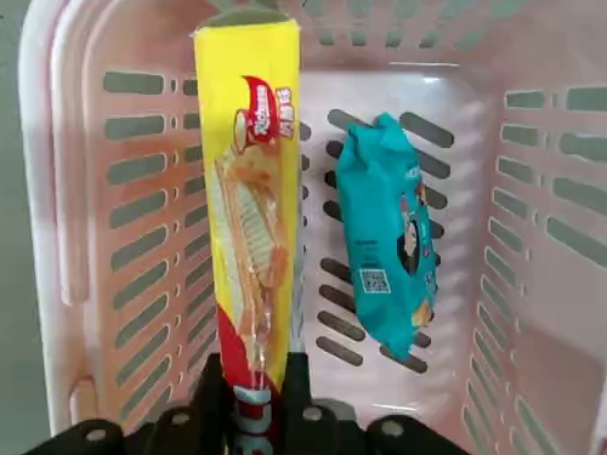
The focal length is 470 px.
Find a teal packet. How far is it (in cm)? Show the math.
Position in the image: (391, 255)
Endpoints: (371, 127), (407, 353)
Span in pixels = √((407 − 371)² + (353 − 127)²) = 229 px
Real span ≈ 12.2 cm
Depth = focal length × real span / span in pixels = 470 × 12.2 / 229 = 25.0 cm
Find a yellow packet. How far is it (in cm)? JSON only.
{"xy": [245, 63], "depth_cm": 12.3}
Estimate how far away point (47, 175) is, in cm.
14.6
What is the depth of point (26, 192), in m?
0.32
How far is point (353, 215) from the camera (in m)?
0.24
